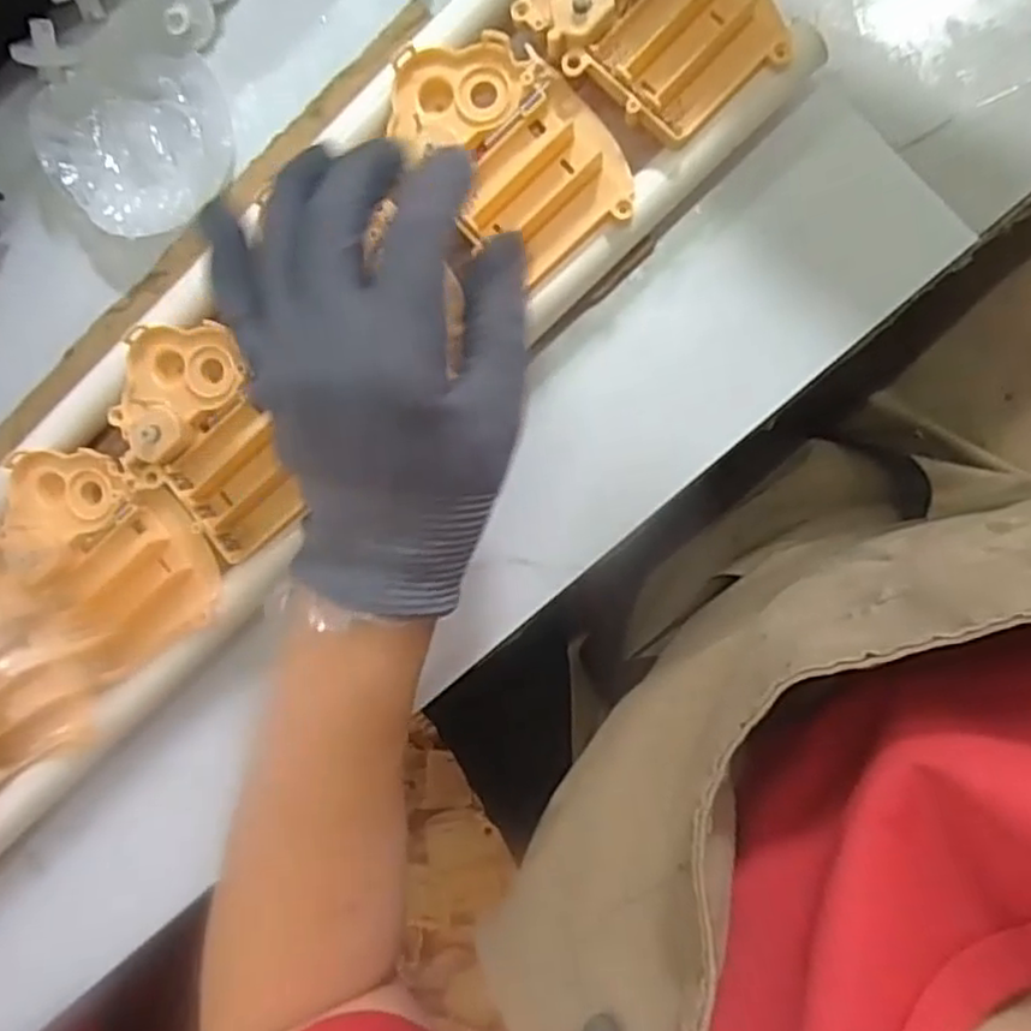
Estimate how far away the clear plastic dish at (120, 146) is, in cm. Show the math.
Endpoints: (33, 146), (235, 146)
Real span: about 8.9 cm
Span in the image = 235 - 33 = 202 px
Focal length: about 820 px
Depth = focal length * real span / span in the image = 820 * 8.9 / 202 = 36.1 cm
